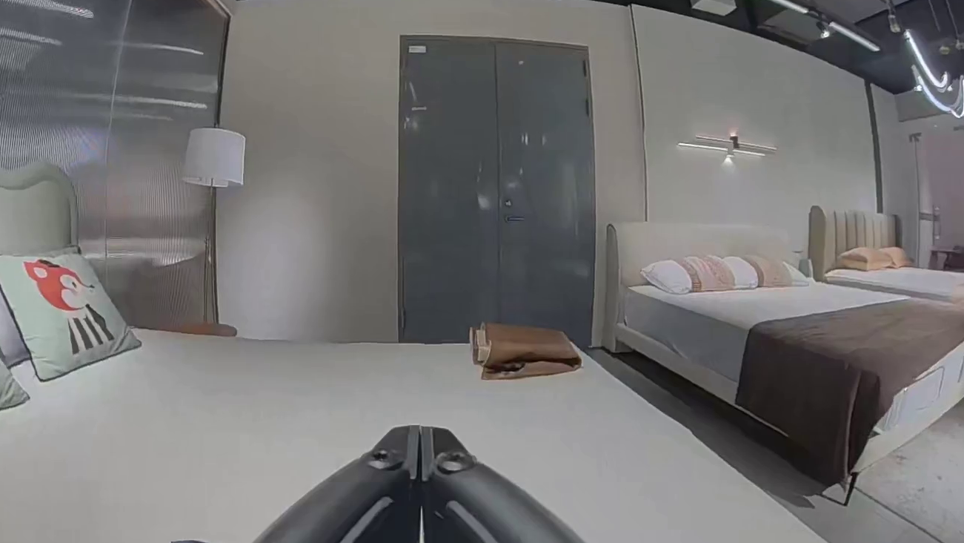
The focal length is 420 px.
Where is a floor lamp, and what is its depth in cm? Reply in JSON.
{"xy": [215, 151], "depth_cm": 210.9}
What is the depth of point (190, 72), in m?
2.422
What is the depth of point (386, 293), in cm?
296.8
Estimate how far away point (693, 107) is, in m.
2.965
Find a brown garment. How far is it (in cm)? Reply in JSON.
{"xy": [507, 353], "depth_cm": 105.9}
